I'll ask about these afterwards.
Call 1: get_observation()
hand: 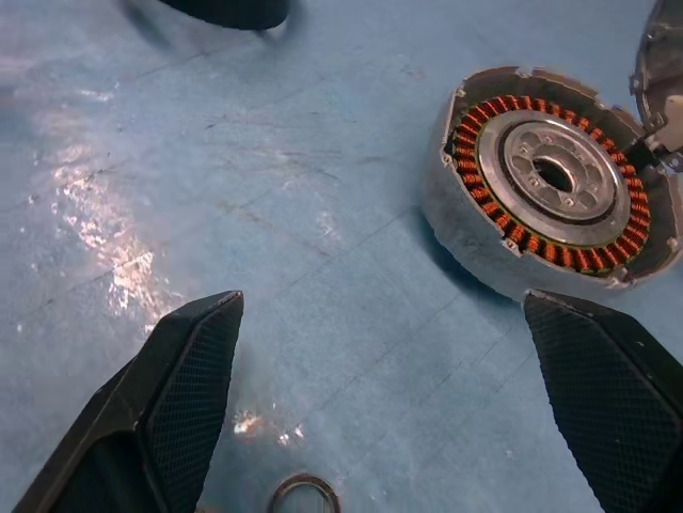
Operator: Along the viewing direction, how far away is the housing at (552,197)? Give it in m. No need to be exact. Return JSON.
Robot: {"value_m": 0.15}
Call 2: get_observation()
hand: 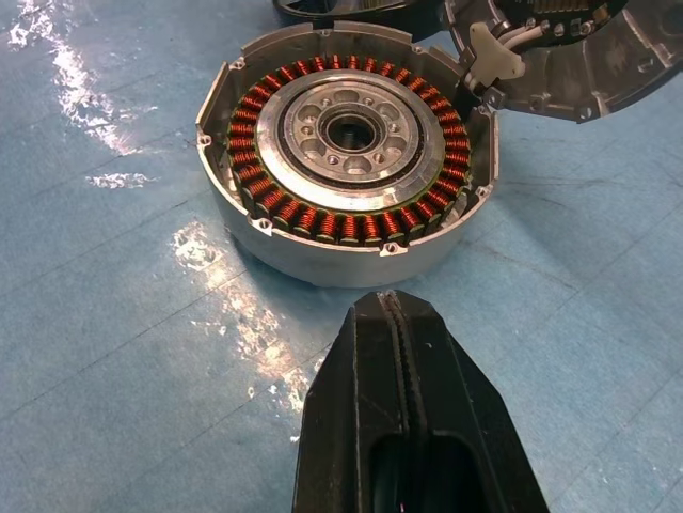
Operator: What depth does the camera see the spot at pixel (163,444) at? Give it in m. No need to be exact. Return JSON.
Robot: {"value_m": 0.12}
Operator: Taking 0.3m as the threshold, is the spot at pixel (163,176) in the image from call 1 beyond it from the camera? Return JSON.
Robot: {"value": false}
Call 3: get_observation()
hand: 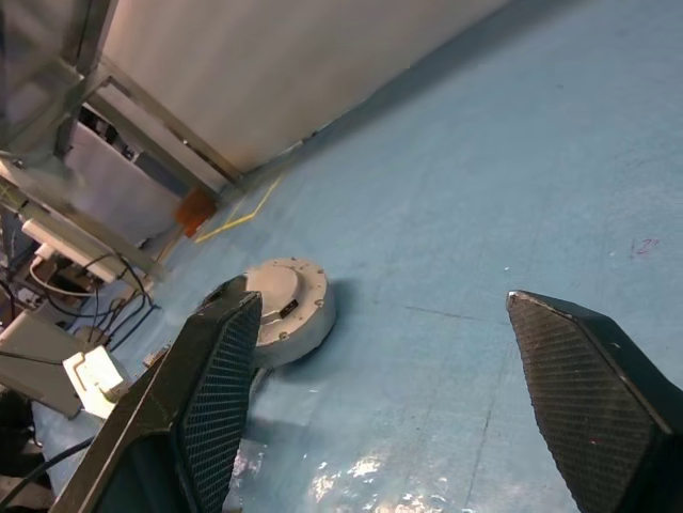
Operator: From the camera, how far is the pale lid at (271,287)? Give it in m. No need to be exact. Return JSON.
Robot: {"value_m": 0.32}
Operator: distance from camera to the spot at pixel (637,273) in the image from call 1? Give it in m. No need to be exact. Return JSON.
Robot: {"value_m": 0.15}
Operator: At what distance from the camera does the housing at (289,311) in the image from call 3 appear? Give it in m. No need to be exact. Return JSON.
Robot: {"value_m": 0.30}
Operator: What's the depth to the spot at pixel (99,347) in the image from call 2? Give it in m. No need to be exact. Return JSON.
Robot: {"value_m": 0.13}
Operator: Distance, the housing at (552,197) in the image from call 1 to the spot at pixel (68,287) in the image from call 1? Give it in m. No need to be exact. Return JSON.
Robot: {"value_m": 0.16}
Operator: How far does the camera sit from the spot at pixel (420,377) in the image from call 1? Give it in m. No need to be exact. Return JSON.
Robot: {"value_m": 0.14}
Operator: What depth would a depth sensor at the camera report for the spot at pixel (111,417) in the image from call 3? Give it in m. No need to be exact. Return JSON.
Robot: {"value_m": 0.06}
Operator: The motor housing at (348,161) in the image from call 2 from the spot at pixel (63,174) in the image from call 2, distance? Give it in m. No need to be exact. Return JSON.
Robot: {"value_m": 0.11}
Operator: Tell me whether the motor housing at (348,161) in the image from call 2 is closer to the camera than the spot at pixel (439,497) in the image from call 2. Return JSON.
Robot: {"value": false}
